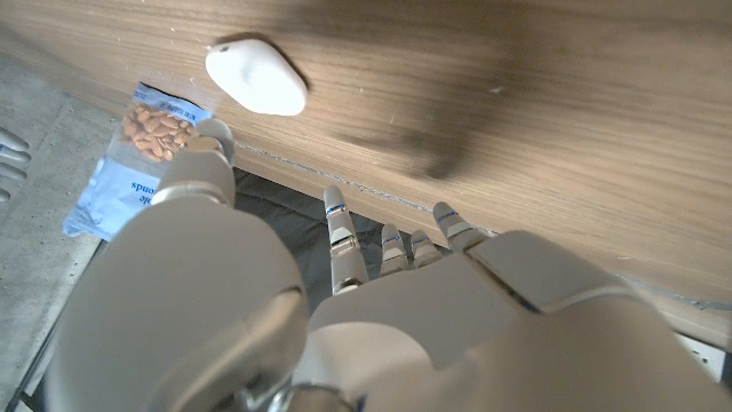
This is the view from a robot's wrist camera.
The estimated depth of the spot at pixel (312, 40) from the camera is 120 mm.
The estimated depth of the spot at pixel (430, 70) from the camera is 108 mm.
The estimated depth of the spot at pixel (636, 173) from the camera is 116 mm.
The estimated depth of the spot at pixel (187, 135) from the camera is 296 mm.
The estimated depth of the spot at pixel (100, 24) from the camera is 197 mm.
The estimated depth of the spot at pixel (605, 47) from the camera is 74 mm.
